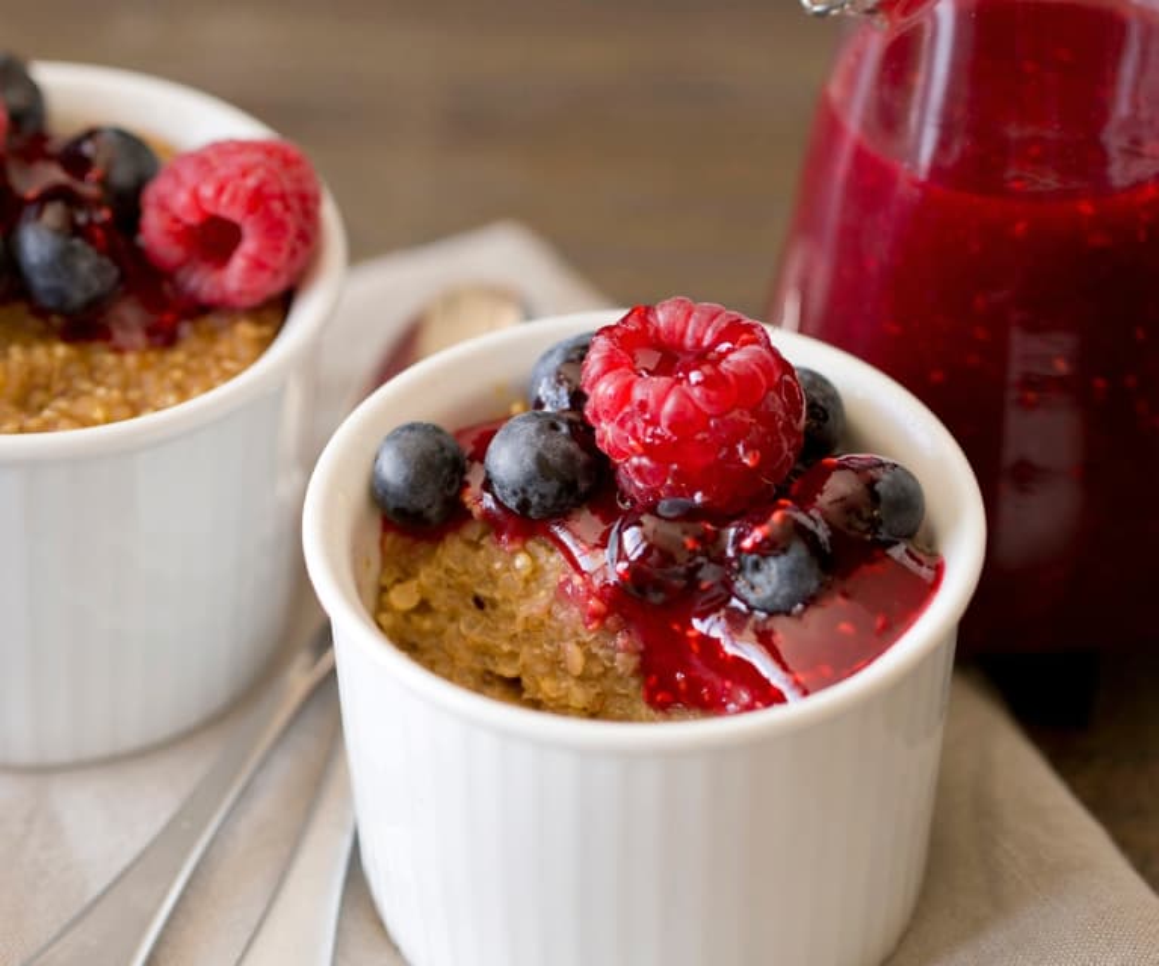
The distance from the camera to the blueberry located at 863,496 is 30.3 cm.
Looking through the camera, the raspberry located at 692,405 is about 29.7 cm away.
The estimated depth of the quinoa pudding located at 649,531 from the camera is 29.8 cm.
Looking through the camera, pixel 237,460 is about 34.1 cm away.
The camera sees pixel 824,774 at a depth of 29.3 cm.
